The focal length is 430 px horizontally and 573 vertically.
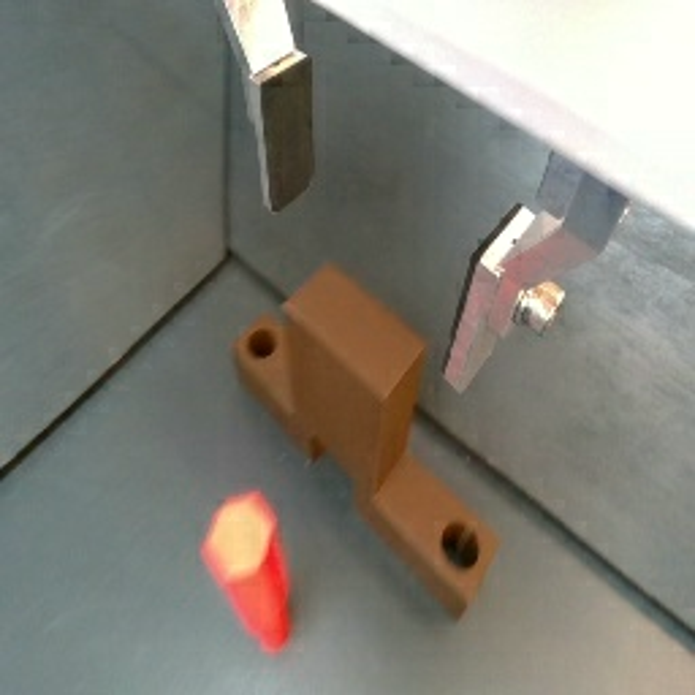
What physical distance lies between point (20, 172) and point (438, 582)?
0.310 metres

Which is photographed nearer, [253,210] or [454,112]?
[454,112]

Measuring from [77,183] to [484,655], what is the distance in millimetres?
331

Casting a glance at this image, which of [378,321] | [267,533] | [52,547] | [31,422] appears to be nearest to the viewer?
[267,533]

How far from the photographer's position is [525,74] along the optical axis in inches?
2.59

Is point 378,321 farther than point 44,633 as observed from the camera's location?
No

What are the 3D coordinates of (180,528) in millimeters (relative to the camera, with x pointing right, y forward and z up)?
(-93, 249, -78)

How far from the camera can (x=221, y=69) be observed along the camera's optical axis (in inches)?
13.75

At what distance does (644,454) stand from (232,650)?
230 mm

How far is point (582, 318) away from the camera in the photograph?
0.238m

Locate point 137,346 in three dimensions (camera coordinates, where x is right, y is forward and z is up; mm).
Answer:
(-150, 313, 2)

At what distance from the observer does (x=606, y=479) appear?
231 mm

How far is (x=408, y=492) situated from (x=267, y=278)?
177 mm

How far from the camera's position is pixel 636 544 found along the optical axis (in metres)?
0.225

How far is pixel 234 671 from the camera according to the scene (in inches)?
8.40

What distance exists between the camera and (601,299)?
234 mm

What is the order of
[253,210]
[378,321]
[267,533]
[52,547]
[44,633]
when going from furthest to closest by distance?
[253,210], [52,547], [44,633], [378,321], [267,533]

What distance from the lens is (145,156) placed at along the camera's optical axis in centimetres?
31.2

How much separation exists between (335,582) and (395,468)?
0.058m

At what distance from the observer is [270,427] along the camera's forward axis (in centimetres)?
28.1

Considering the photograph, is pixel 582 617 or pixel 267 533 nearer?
pixel 267 533

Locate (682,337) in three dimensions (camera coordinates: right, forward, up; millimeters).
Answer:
(178, 218, 5)

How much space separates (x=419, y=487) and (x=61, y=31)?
31.7 centimetres
